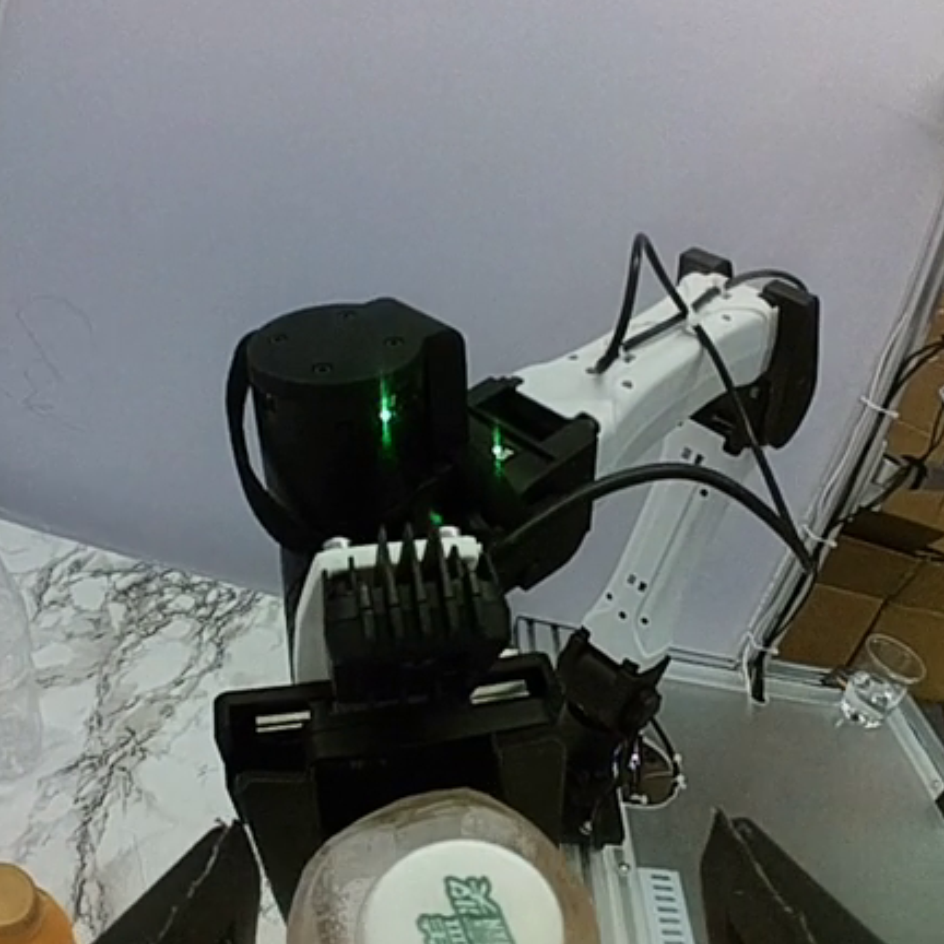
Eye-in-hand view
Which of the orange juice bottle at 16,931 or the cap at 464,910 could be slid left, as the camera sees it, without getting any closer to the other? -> The orange juice bottle.
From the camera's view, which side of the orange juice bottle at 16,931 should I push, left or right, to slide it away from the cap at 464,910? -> Right.
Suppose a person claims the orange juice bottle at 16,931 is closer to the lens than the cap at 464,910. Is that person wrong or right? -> Wrong.
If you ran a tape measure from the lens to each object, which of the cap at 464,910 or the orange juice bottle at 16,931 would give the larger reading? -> The orange juice bottle.
